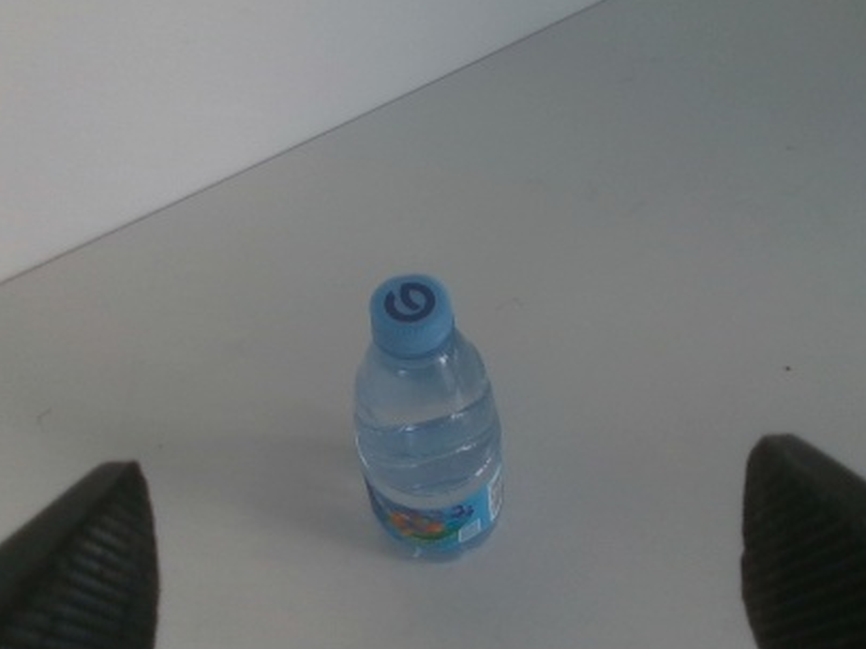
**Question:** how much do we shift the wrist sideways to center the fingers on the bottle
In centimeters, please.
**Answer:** Left 0.2 cm.

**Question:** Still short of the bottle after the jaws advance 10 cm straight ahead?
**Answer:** Yes.

